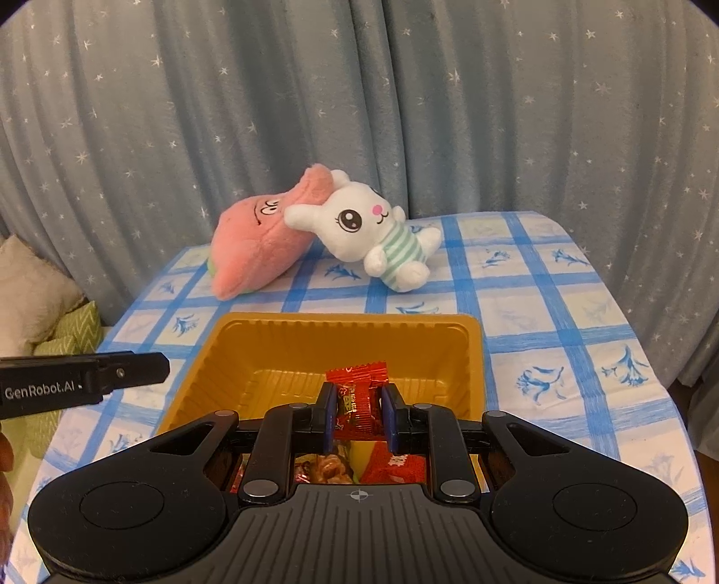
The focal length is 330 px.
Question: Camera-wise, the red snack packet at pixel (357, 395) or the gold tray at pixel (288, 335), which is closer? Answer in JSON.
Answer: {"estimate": "red snack packet"}

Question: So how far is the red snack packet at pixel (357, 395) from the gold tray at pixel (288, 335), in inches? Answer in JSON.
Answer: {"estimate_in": 8.3}

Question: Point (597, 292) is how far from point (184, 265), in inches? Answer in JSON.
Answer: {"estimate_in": 28.9}

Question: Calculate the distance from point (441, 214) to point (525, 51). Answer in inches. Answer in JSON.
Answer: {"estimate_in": 14.6}

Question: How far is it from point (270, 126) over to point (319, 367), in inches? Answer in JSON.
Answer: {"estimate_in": 20.6}

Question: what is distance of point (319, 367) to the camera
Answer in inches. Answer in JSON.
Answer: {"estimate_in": 13.7}

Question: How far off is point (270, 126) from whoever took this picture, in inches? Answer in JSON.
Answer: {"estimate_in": 23.6}

